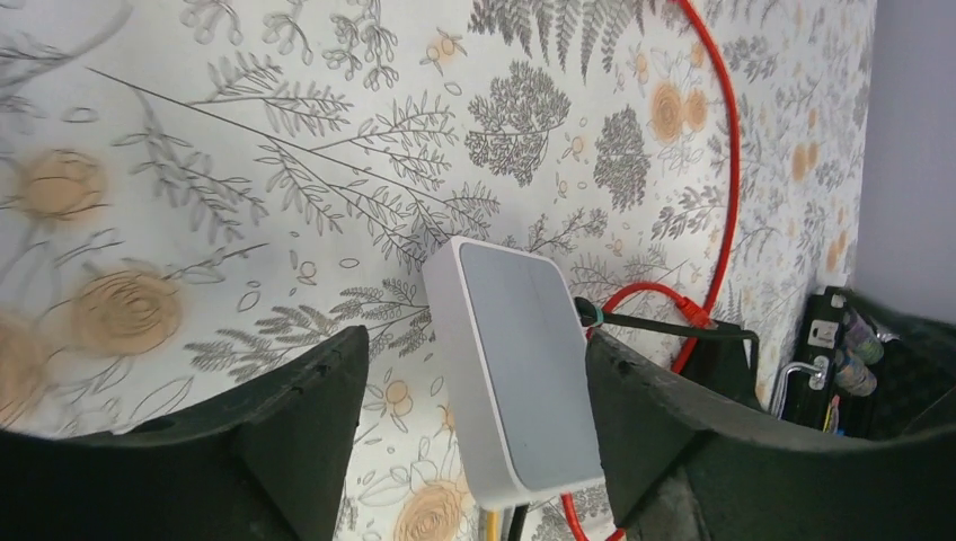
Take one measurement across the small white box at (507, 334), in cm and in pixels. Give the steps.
True size ~ 10.2 cm
Endpoints: (484, 242), (548, 497)
Size in pixels = sqrt((548 - 484)**2 + (497 - 242)**2) = 263 px
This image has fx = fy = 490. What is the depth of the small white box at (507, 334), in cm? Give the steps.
Distance from the camera = focal length * true size / size in pixels = 490 * 10.2 / 263 = 19.0 cm
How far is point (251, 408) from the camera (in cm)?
8.3
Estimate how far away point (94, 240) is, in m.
0.139
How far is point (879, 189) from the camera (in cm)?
66.3
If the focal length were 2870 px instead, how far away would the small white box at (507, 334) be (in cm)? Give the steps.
Distance from the camera = focal length * true size / size in pixels = 2870 * 10.2 / 263 = 111.3 cm
